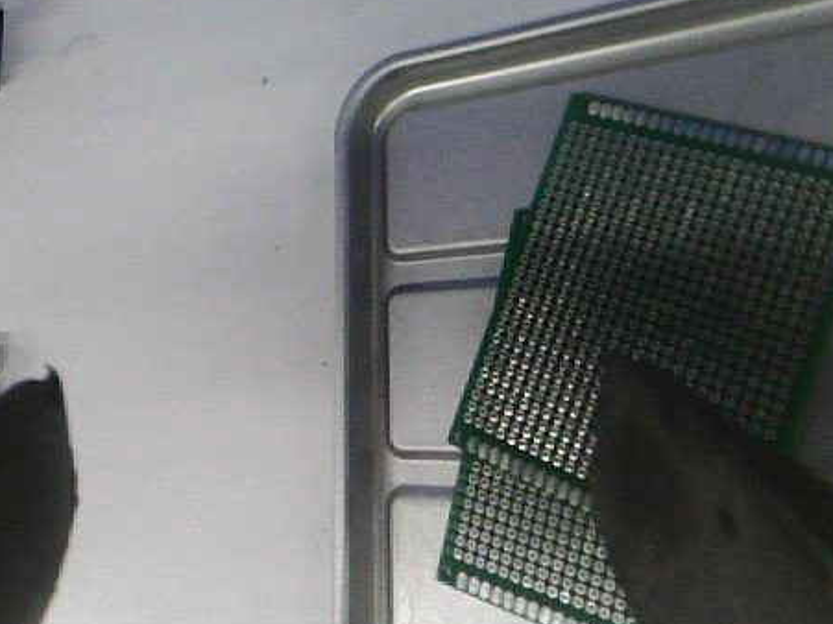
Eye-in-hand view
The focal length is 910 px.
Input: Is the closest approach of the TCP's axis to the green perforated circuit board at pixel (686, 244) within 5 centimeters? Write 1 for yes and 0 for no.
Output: 0
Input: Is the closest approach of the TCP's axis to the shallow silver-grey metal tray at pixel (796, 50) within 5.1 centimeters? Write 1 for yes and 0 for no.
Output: 0
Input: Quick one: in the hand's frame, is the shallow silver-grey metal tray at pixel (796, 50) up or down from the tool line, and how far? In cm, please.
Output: 3.2 centimeters up.
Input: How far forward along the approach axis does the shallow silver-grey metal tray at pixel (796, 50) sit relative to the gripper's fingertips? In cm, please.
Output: About 8.2 centimeters.
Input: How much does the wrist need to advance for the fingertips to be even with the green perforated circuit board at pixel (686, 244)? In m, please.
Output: About 0.071 meters.
